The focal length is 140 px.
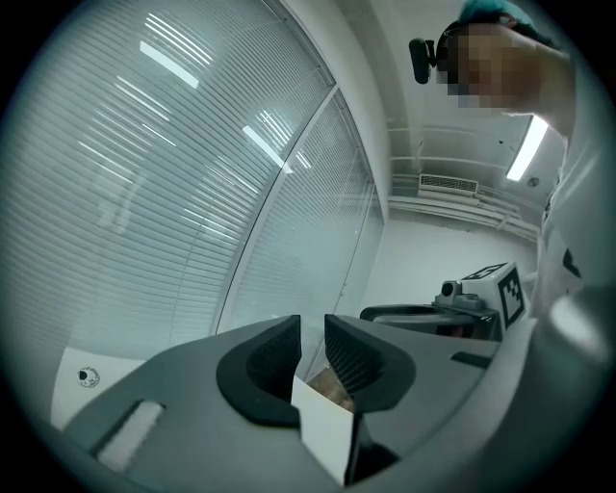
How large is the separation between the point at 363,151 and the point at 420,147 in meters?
1.286

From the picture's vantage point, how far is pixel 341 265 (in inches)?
48.88

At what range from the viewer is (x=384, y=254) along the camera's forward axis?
7.398 feet

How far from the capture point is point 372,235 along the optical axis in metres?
1.838

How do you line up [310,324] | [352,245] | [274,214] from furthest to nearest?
[352,245] > [310,324] > [274,214]

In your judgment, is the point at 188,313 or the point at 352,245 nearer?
the point at 188,313

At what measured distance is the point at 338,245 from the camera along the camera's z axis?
1.115m

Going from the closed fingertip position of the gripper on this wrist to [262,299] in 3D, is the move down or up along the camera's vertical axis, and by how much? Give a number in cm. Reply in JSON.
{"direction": "down", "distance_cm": 19.9}

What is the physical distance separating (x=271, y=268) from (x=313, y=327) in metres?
0.746

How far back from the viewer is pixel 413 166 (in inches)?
78.74

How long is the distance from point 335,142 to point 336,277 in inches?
40.52

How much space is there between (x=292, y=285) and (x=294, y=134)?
75.6 centimetres

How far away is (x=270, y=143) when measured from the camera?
1.613 ft

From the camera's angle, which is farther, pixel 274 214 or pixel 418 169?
pixel 418 169

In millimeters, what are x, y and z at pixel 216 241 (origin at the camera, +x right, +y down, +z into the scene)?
(-309, -14, 436)

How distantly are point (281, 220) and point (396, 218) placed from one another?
255.2 centimetres

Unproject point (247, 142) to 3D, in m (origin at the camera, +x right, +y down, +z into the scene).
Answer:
(-0.214, -0.363, 0.424)

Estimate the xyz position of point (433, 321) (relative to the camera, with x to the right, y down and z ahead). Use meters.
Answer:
(0.101, 0.062, 0.089)

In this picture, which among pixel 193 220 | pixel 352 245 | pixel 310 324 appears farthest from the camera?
pixel 352 245

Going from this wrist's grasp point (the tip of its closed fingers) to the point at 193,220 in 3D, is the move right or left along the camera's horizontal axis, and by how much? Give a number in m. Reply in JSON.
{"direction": "left", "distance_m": 0.350}

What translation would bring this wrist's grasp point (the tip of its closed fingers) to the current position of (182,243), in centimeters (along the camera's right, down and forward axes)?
(-38.1, -6.0, 23.9)

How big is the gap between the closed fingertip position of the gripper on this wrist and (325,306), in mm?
1170

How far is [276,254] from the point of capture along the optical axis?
2.135 ft

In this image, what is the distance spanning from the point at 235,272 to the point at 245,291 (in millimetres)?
121

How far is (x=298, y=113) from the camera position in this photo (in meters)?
0.544

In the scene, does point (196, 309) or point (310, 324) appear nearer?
point (196, 309)

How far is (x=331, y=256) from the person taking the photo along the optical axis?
42.02 inches
